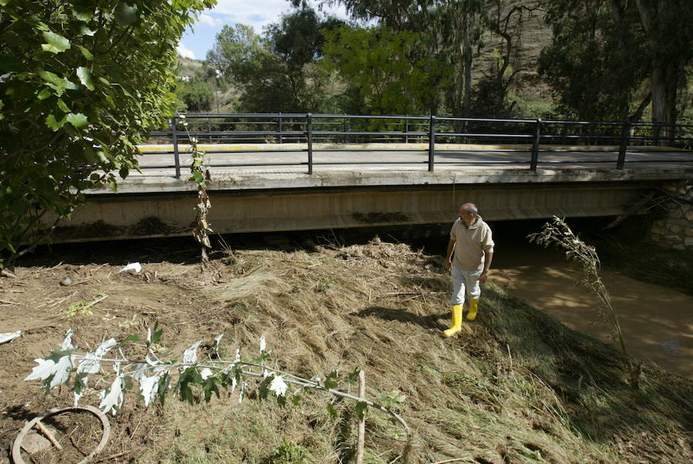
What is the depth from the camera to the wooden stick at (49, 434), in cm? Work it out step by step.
Edges: (37, 422), (61, 449)
True span across the line of sight ≈ 27.7 cm
Apparent span = √((61 - 37)² + (449 - 422)²) = 36 px
Focal length ≈ 450 px
Depth = focal length × true span / apparent span = 450 × 27.7 / 36 = 346.2 cm
